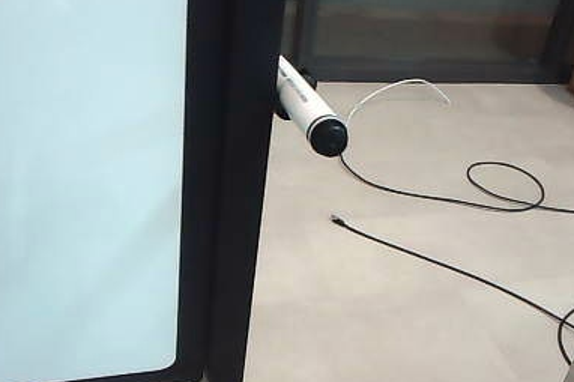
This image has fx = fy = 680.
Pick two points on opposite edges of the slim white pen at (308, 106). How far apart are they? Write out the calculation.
True size ≈ 1.6 cm
Edge pixels: (293, 122), (320, 96)
Size in pixels = √((320 − 293)² + (122 − 96)²) = 37 px
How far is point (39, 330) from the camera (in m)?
0.337
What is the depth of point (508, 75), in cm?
279.8
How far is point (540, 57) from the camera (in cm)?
281.2
